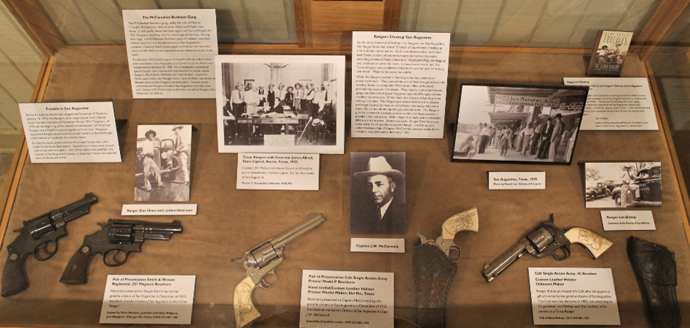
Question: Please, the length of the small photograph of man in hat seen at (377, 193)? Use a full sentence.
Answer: The maximum extent of the small photograph of man in hat seen at (377, 193) is roughly 173mm.

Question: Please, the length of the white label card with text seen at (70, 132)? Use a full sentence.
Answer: The maximum extent of the white label card with text seen at (70, 132) is roughly 209mm.

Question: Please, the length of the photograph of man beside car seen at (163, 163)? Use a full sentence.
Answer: The maximum extent of the photograph of man beside car seen at (163, 163) is roughly 169mm.

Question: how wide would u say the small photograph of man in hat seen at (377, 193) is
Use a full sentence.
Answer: Edge to edge, the small photograph of man in hat seen at (377, 193) spans 117mm.

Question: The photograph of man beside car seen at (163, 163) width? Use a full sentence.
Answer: The width of the photograph of man beside car seen at (163, 163) is 117mm.

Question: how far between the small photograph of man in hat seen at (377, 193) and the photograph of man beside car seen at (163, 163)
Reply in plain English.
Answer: Straight-line distance, the small photograph of man in hat seen at (377, 193) to the photograph of man beside car seen at (163, 163): 480mm.

